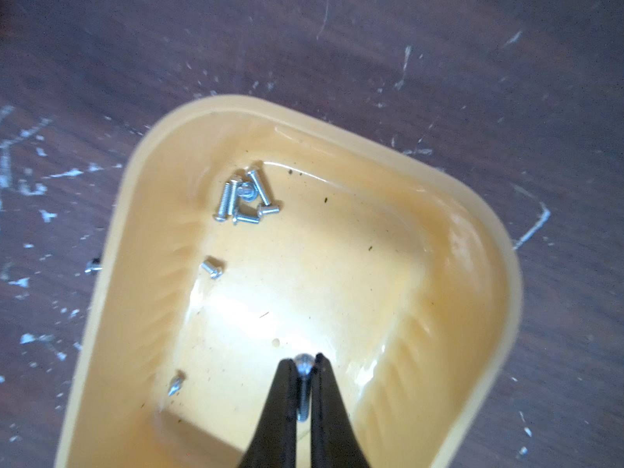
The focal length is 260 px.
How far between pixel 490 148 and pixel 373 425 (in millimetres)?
177

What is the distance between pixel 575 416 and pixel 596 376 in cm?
2.7

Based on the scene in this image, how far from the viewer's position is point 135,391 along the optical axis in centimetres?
16.3

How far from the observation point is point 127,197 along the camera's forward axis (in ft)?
0.350

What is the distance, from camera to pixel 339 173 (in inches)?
6.31

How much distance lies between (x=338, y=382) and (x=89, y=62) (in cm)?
25.5

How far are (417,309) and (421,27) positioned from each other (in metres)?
0.153

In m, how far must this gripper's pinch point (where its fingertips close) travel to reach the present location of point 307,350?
0.085

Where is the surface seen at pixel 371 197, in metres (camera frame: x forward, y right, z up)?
(0.162, 0.036, 0.021)

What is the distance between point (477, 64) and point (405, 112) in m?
0.044

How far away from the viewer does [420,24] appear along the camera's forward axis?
0.485 ft

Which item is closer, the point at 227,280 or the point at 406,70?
the point at 406,70

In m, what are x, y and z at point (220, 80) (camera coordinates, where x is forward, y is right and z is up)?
(0.157, -0.056, 0.088)

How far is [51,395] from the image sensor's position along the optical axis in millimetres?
198

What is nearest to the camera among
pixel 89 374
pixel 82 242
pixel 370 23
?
pixel 89 374

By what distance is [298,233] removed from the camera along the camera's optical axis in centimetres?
16.7

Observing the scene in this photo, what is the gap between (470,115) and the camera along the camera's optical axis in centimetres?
15.4

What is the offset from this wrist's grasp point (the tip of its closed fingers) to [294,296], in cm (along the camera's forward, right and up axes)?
(7.8, -0.7, 1.1)

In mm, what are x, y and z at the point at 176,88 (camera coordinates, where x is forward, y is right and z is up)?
(159, -86, 86)

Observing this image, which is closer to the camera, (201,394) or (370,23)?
(370,23)

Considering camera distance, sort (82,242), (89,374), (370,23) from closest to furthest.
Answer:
(89,374) → (370,23) → (82,242)

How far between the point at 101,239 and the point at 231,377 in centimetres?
12.9

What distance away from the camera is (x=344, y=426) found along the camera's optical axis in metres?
0.067

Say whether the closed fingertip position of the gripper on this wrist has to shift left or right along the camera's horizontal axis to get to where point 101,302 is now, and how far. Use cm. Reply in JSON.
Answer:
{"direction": "left", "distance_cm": 9.0}

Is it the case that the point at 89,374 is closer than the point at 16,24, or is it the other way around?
the point at 89,374

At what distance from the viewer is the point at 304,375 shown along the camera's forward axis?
9.0 cm

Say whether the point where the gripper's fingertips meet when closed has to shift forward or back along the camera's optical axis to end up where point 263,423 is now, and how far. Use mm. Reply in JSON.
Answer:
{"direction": "back", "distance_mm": 29}
